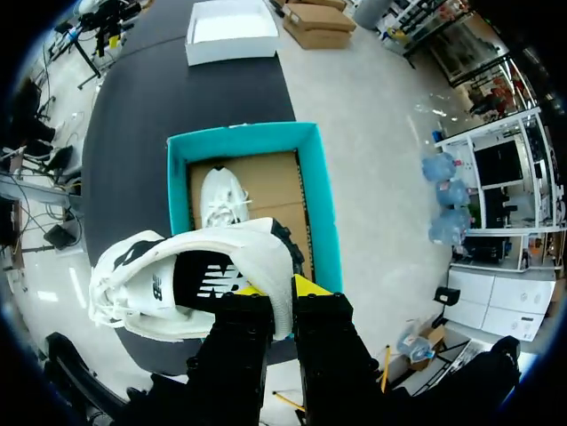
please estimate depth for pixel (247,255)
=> around 0.10 metres
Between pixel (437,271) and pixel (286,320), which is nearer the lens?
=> pixel (286,320)
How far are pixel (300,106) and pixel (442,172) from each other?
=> around 1.58 metres
